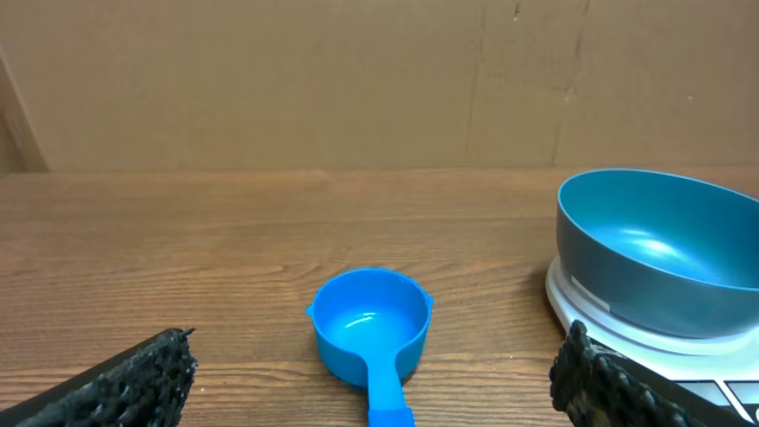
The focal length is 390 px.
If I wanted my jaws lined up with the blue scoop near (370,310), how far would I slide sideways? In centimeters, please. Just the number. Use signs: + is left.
0.9

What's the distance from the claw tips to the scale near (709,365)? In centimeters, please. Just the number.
30.0

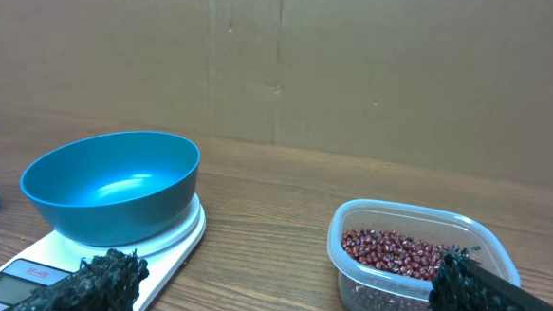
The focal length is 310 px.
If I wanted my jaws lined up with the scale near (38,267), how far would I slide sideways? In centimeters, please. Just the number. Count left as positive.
24.3

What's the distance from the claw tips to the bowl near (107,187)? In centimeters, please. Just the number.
36.6

